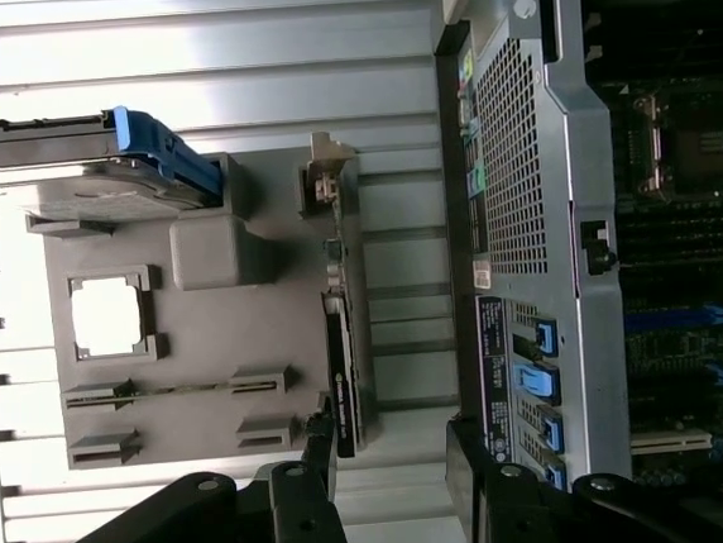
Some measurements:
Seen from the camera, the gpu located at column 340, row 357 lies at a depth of 26.7 cm.
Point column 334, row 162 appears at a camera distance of 23.2 cm.
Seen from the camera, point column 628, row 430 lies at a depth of 18.0 cm.
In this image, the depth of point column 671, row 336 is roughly 33.0 cm.
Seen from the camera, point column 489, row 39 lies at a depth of 26.6 cm.
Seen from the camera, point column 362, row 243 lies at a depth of 34.5 cm.
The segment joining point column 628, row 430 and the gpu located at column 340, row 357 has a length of 14.1 cm.
